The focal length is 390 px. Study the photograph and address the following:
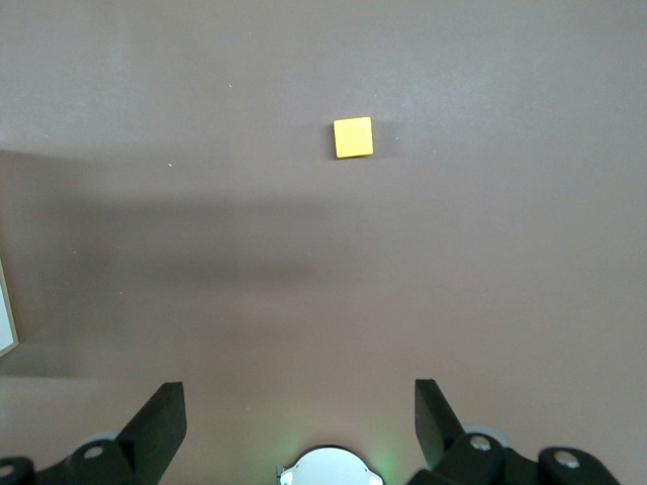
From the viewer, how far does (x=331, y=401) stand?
2.265 feet

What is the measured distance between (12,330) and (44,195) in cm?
25.1

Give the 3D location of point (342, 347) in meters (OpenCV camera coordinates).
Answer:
(0.027, 0.174, 0.661)

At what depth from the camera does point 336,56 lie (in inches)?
21.52

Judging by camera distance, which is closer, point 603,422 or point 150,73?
point 150,73

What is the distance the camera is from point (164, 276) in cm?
65.0

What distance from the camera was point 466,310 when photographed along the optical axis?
63.0cm

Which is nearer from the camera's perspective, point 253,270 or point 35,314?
point 253,270

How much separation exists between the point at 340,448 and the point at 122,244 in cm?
52.3

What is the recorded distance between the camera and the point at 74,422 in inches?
29.17

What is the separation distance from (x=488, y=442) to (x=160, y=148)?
2.000ft

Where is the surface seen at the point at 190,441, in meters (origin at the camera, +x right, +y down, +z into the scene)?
(-0.256, 0.372, 0.733)

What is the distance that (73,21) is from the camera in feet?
1.83

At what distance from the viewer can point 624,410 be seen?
0.66 m

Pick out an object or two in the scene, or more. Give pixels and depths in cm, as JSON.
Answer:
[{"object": "block", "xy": [353, 136], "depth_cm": 53.4}]

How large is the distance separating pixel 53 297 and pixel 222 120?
435 mm

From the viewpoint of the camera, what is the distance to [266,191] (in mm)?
603
